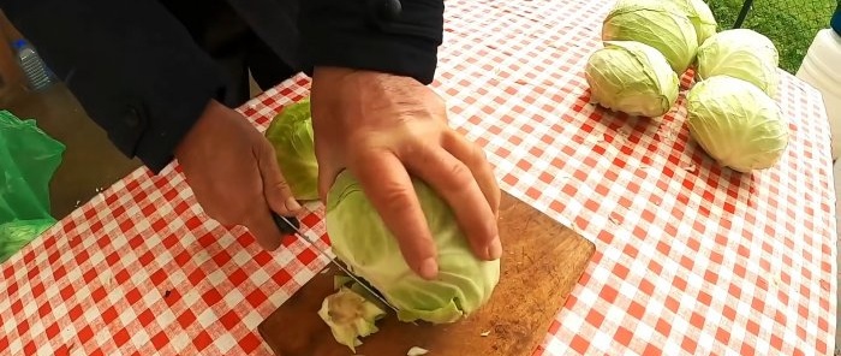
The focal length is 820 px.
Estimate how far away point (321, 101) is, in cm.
78.6
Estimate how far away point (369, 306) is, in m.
0.808
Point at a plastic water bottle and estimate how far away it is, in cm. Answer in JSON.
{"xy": [33, 66], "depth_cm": 184.7}
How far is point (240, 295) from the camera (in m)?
0.867
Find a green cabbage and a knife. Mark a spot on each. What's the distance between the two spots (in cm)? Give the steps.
Green cabbage: at (391, 263), depth ≈ 73.6 cm
Knife: at (296, 230), depth ≈ 84.6 cm
Gap in the image plane ≈ 10.5 cm
Depth gap = 84.6 - 73.6 = 11.0 cm
Distance = √(gap in the image plane² + depth gap²) = √(10.5² + 11.0²) = 15.2 cm
